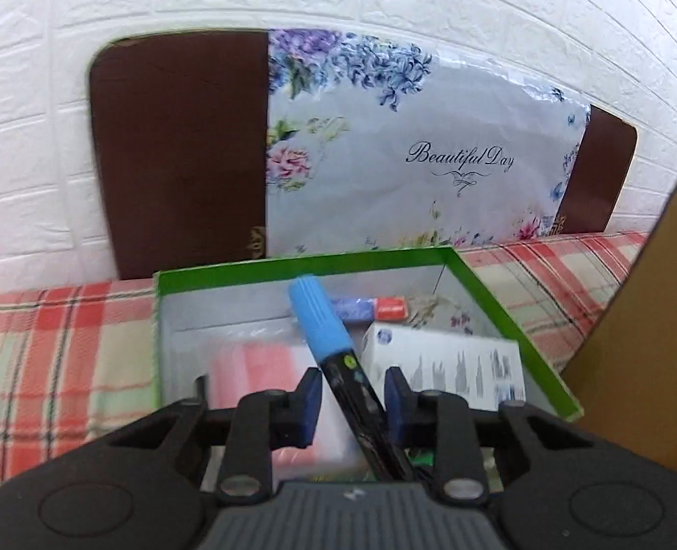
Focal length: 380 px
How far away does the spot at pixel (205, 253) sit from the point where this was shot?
Approx. 38 centimetres.
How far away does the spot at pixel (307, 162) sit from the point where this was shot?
Approx. 36 centimetres.
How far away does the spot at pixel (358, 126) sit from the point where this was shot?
Approx. 36 centimetres.
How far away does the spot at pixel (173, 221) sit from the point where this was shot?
Approx. 35 centimetres.
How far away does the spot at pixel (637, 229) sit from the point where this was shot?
Approx. 73 centimetres.
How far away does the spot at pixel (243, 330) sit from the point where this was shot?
Approx. 32 centimetres.
